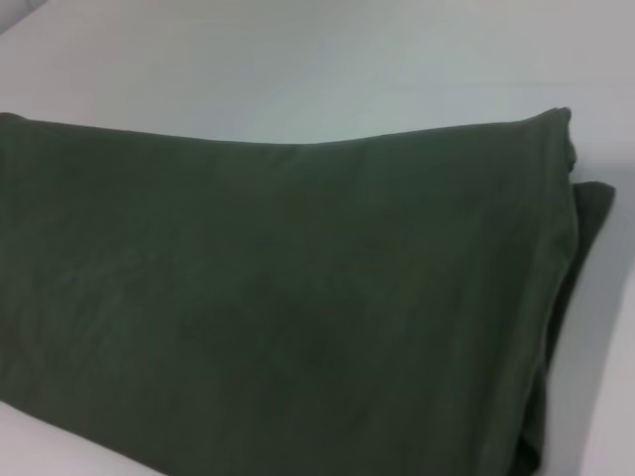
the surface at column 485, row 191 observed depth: 34.3 cm
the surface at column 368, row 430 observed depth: 25.7 cm
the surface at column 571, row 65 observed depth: 41.9 cm
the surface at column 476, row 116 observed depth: 40.8 cm
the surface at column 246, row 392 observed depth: 29.3 cm
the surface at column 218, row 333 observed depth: 32.5 cm
